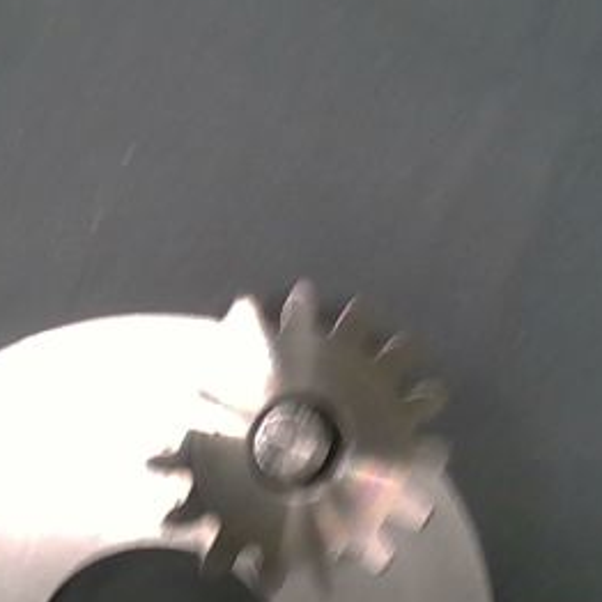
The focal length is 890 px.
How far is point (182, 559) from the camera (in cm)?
17.9
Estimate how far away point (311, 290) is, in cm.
17.5
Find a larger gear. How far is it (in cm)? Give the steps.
Position in the image: (322, 462)
Opposite edges: (253, 566), (371, 330)
Size in the image = √((371 - 253)² + (566 - 330)²) = 264 px
Actual size ≈ 4.2 cm
Depth = focal length · actual size / size in the image = 890 · 4.2 / 264 = 14.2 cm
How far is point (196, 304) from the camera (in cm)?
17.4
